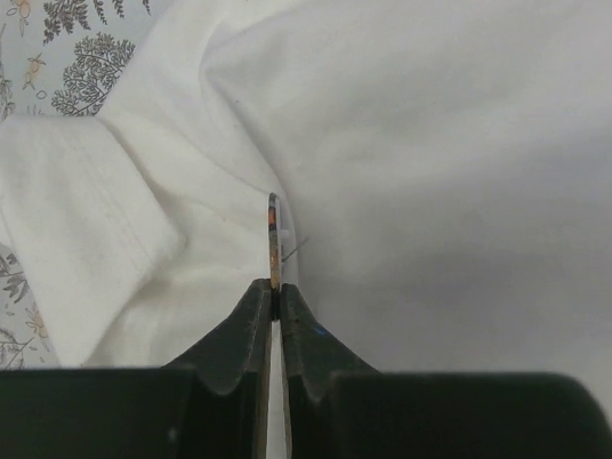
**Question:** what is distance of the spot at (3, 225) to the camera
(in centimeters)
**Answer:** 20.2 cm

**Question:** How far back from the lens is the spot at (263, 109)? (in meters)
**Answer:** 0.172 m

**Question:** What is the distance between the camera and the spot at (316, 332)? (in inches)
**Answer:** 3.9 in

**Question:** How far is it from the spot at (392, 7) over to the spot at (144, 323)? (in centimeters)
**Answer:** 16.0 cm

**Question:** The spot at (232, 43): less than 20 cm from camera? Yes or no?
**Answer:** Yes

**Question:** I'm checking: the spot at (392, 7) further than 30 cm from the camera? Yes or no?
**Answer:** No

